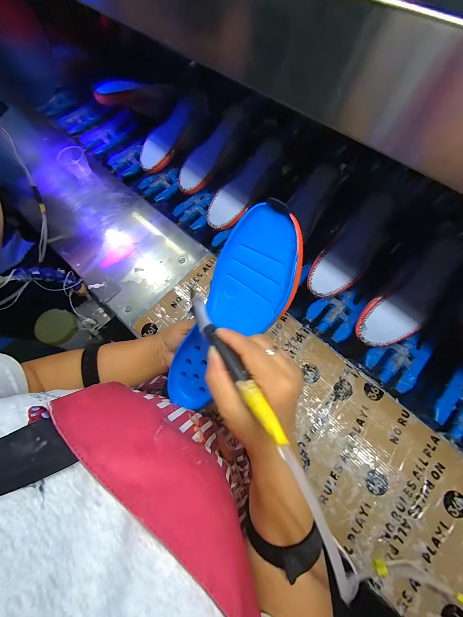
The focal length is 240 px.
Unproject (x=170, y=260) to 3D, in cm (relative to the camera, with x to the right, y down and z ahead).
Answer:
(-13.7, -10.7, 54.4)

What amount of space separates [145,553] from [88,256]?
1.828 ft

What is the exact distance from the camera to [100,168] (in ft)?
2.23

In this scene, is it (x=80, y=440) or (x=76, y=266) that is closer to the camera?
(x=80, y=440)

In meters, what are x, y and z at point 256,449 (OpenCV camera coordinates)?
(0.021, 0.116, 0.201)

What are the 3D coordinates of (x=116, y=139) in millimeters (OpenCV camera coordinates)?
(-345, -508, 736)

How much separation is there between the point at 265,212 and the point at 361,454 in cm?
39.9

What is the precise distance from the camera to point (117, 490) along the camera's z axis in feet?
0.55

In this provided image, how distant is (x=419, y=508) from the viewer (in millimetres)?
363

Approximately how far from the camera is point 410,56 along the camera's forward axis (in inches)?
16.40

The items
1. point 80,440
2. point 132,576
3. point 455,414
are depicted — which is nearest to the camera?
point 132,576

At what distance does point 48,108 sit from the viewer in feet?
2.56

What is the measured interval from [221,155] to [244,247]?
1.479 ft

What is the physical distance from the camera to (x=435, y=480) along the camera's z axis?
1.233 feet

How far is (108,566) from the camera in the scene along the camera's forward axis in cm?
13.9

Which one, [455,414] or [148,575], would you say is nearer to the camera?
[148,575]

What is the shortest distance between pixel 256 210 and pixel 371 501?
45.1 cm

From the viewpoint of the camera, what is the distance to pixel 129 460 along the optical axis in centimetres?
18.4

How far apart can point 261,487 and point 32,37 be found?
122.3cm

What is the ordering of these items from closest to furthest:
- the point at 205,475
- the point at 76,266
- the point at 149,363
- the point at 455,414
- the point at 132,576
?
the point at 132,576 → the point at 205,475 → the point at 149,363 → the point at 455,414 → the point at 76,266

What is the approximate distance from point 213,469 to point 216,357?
0.346 feet

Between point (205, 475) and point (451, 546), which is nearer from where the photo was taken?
point (205, 475)

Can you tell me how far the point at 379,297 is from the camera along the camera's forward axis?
18.32 inches
